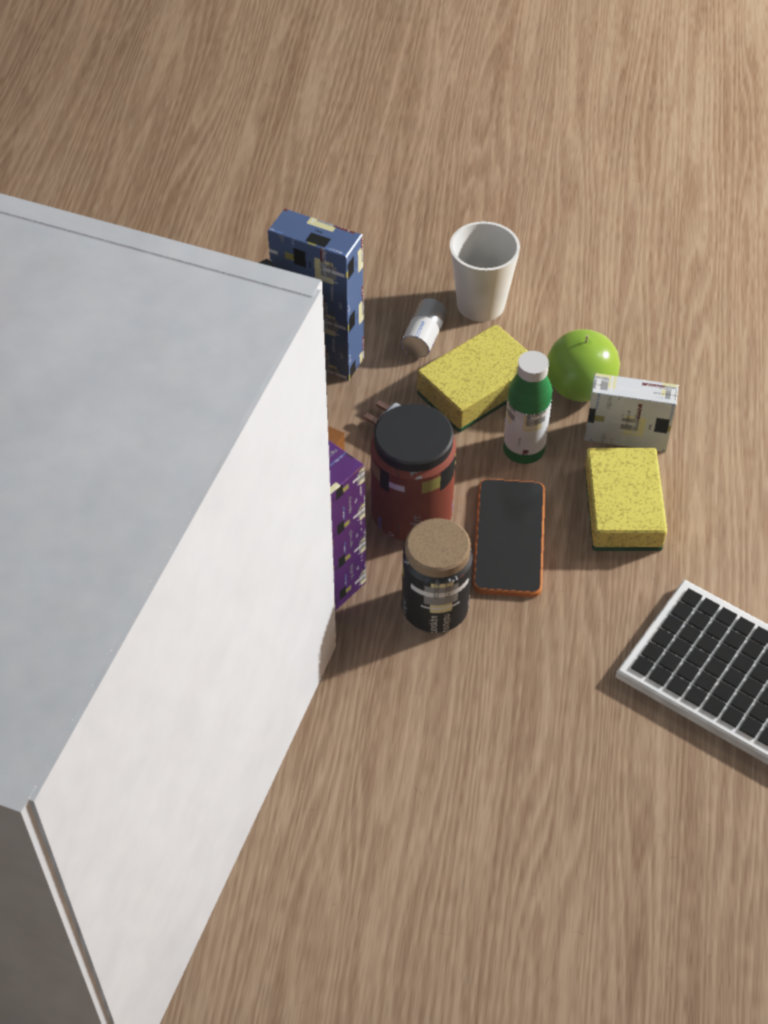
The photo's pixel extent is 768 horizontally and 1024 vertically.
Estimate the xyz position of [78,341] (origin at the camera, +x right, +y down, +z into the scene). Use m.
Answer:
(-0.216, -0.121, 1.150)

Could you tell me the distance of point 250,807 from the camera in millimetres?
1422

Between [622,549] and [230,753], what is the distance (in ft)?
1.667

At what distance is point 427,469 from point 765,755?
1.339 ft

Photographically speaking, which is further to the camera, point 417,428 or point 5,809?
point 417,428

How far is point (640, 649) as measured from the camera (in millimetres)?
1544

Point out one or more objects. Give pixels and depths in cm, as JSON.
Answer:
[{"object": "sponge", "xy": [471, 377], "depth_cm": 172.2}, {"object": "phone", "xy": [509, 538], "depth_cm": 163.0}]

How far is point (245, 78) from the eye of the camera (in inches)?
82.09

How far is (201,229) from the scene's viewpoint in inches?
75.36

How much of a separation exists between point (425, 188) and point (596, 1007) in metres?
1.015

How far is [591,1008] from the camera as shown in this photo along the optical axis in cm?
134.6

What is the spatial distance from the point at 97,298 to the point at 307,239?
19.46 inches

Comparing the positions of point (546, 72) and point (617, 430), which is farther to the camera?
point (546, 72)

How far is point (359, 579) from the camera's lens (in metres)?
1.589

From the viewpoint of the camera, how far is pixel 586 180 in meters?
1.968

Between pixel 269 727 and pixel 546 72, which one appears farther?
pixel 546 72

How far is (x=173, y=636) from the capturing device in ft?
3.562

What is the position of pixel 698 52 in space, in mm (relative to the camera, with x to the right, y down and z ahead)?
(410, -599, 2119)
